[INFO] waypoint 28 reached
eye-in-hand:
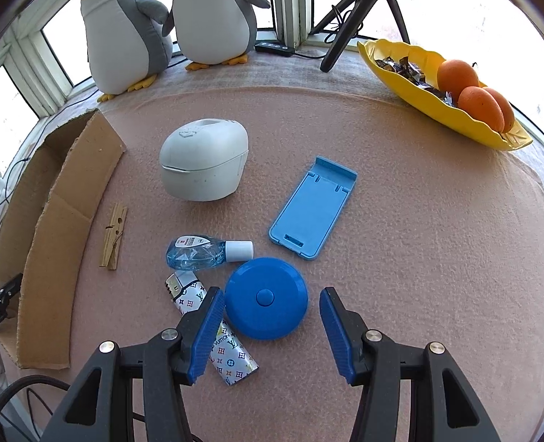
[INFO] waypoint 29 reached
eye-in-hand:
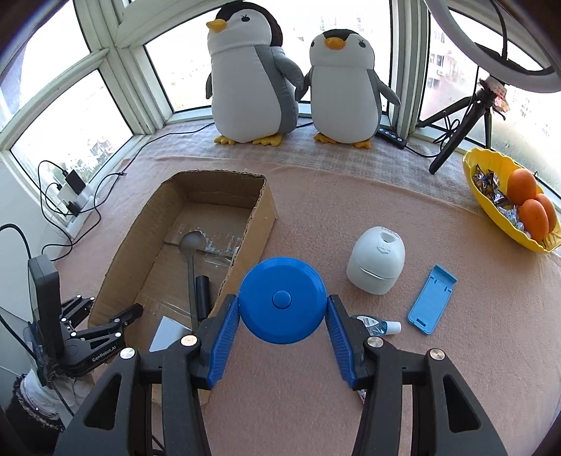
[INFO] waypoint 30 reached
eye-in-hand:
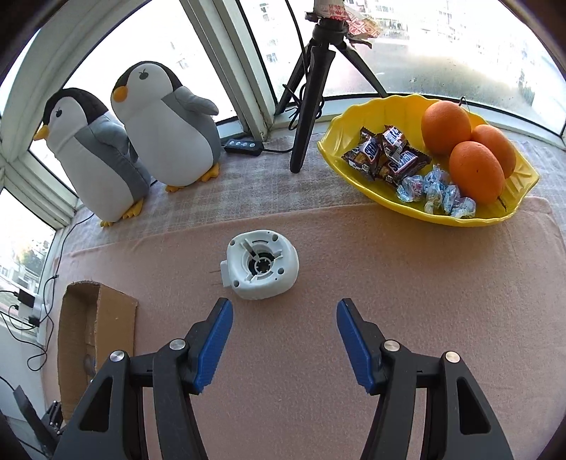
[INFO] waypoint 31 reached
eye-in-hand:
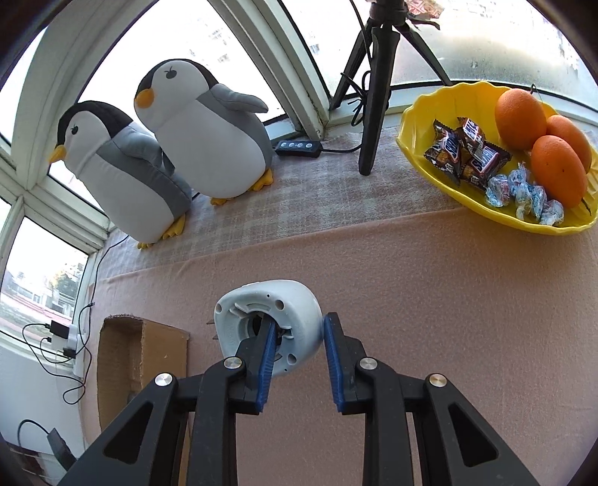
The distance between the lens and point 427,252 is 17.5 cm.
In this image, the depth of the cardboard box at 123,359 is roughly 26.5 cm.
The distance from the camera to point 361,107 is 20.5 cm.
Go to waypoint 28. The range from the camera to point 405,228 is 14.8 cm.
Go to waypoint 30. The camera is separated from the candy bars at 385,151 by 20.2 cm.
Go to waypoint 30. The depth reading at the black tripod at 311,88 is 18.7 cm.
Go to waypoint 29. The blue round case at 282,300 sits 11.1 cm from the camera.
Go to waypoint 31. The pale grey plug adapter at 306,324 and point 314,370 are 9.1 cm apart.
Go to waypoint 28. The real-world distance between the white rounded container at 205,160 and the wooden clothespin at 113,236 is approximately 10.9 cm.
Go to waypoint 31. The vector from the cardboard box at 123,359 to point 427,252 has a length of 43.4 cm.
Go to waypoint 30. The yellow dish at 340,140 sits 22.6 cm from the camera.
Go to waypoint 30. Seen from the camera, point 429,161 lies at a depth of 20.6 cm.
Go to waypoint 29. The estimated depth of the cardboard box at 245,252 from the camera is 20.4 cm.
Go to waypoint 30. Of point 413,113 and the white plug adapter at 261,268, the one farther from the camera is point 413,113.
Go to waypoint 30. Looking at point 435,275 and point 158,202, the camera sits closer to point 435,275.
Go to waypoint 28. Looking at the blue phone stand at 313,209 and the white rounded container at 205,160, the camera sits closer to the white rounded container.
